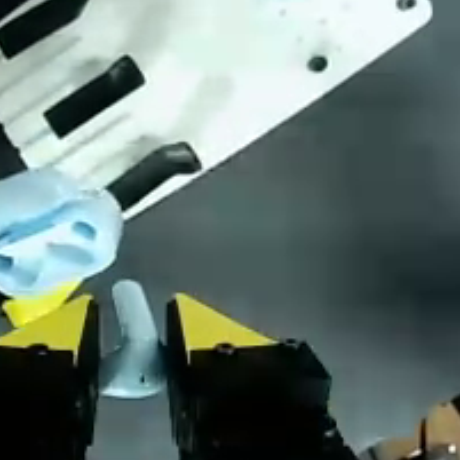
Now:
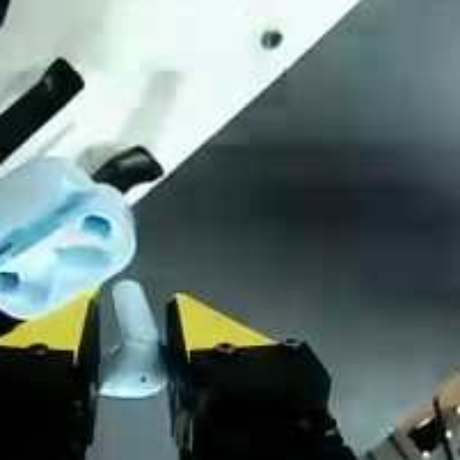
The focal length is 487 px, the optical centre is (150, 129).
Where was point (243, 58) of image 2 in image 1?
[289, 77]
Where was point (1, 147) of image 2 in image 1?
[63, 124]
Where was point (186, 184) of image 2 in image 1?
[221, 183]
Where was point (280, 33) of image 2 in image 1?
[326, 59]
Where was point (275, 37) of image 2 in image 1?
[321, 62]
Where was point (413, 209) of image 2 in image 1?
[424, 239]
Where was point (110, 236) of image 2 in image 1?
moved
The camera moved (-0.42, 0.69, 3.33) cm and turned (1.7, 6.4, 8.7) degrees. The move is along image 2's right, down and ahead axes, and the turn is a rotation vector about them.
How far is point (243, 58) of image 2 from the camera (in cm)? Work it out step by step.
In image 1: (289, 77)
Lens distortion: too large to triangulate
Estimated depth: about 28.3 cm
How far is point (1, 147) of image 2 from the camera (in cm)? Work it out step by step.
In image 1: (63, 124)
Lens distortion: too large to triangulate
Estimated depth: about 25.6 cm
